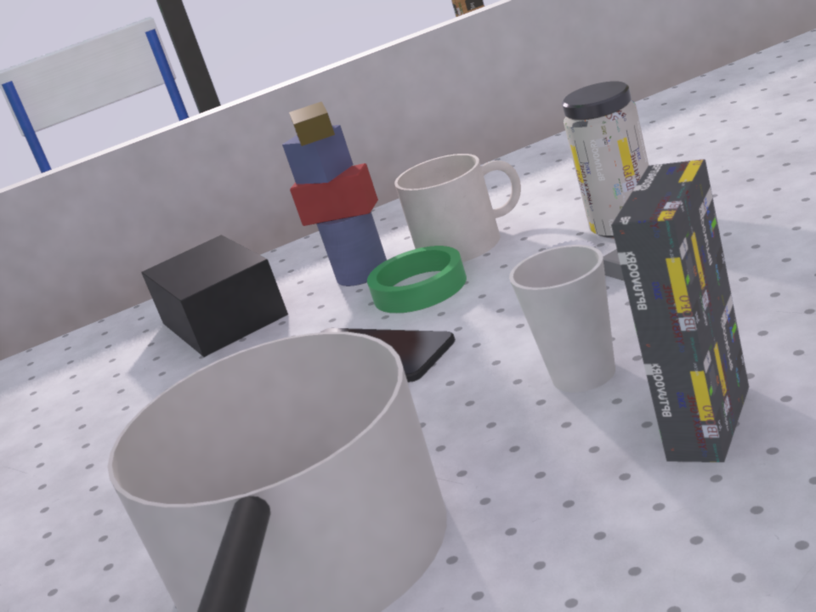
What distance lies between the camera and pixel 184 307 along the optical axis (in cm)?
110.6

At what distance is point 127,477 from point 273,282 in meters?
0.418

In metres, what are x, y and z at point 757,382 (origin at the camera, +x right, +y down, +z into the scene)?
(0.248, 0.055, 0.809)

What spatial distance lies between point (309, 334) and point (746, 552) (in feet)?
1.097

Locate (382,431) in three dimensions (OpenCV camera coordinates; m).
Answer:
(-0.016, 0.075, 0.685)

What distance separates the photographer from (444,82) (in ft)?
4.752

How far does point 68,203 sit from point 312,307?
1.215 ft

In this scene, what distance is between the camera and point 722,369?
0.744 meters

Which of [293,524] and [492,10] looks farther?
[492,10]

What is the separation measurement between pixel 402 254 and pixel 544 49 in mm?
467

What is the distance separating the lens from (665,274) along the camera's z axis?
0.687 m

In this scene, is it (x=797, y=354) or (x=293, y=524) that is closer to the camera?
(x=293, y=524)

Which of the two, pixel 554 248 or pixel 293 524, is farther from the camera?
pixel 554 248

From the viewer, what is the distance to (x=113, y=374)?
1158 mm

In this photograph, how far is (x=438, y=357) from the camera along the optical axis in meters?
0.978

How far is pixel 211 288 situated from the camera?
111.5 centimetres

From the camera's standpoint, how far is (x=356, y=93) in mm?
1415
